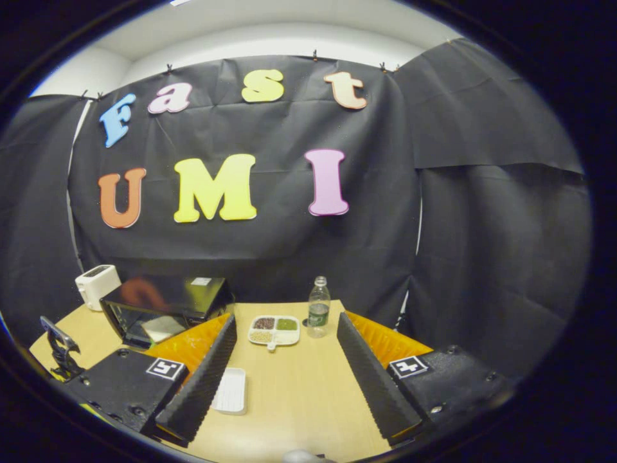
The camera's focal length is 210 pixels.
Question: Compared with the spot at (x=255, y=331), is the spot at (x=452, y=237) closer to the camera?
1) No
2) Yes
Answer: 1

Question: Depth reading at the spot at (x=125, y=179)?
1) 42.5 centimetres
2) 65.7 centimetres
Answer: 2

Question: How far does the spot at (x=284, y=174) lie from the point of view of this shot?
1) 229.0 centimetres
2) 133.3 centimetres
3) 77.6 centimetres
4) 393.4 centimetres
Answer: 3

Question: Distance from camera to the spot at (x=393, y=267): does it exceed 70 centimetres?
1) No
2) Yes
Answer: 2

